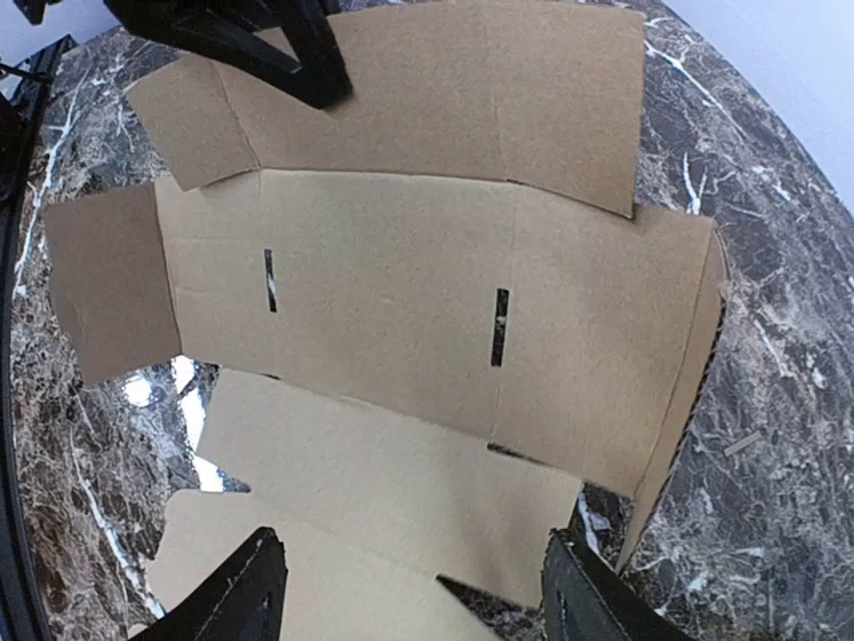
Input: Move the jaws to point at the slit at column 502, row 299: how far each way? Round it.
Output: 3cm right, then 3cm up.
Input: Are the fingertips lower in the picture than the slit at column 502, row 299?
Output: Yes.
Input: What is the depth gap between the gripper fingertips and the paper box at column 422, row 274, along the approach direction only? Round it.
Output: 9cm.
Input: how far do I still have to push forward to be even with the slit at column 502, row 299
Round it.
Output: 8cm.
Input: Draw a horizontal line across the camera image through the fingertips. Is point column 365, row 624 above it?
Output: No.
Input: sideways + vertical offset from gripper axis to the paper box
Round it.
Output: 0cm right, then 3cm up.
